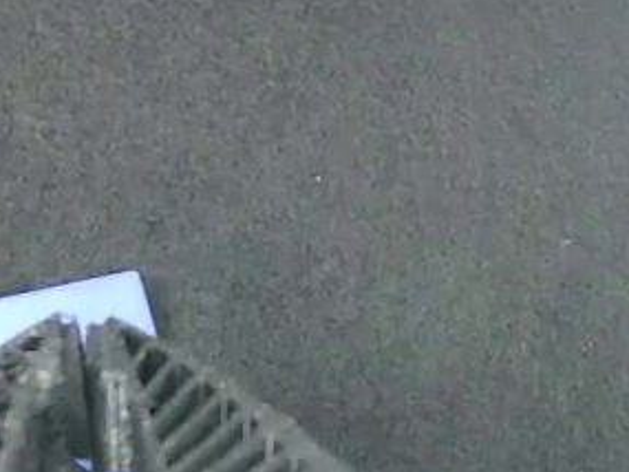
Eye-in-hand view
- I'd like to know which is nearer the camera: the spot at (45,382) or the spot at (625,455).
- the spot at (45,382)
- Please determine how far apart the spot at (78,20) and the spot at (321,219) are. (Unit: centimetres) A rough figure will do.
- about 7cm
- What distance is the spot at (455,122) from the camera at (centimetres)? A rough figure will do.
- about 23cm
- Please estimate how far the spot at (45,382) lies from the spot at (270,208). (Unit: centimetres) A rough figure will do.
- about 9cm
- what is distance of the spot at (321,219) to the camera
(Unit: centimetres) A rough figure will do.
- about 21cm
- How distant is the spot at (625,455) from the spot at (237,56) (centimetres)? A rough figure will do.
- about 11cm
